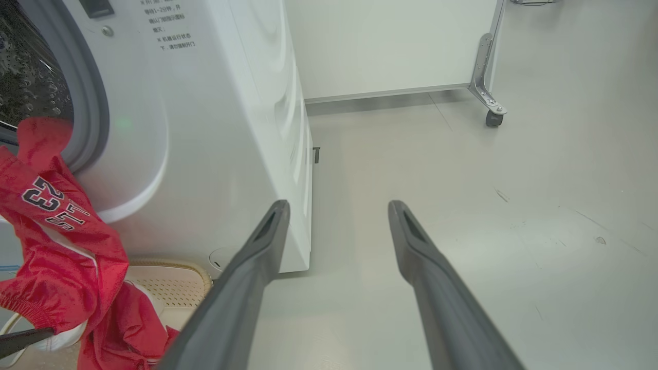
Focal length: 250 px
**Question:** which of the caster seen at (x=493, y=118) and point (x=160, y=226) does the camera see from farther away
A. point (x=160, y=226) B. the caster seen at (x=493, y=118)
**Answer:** B.

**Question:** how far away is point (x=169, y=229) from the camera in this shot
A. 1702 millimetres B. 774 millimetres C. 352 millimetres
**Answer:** C.

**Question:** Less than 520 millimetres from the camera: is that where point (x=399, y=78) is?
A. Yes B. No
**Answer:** B.

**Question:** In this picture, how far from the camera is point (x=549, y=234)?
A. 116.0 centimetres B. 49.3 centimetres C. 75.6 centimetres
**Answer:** B.

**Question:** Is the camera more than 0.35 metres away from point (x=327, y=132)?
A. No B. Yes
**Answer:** B.

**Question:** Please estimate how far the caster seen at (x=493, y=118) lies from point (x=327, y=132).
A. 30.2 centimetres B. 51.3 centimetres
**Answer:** B.

